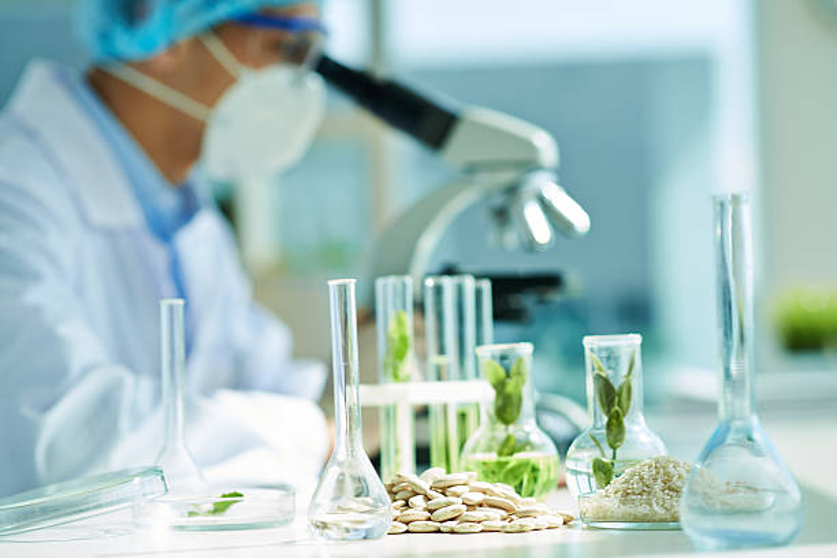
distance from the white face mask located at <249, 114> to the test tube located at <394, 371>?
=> 26.4 inches
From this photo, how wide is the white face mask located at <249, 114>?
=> 4.9 inches
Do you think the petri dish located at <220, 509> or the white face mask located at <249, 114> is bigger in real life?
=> the white face mask
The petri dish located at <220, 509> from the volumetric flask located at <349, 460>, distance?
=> 4.5 inches
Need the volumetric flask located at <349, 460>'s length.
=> 6.2 inches
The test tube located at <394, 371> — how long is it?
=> 5.6 inches
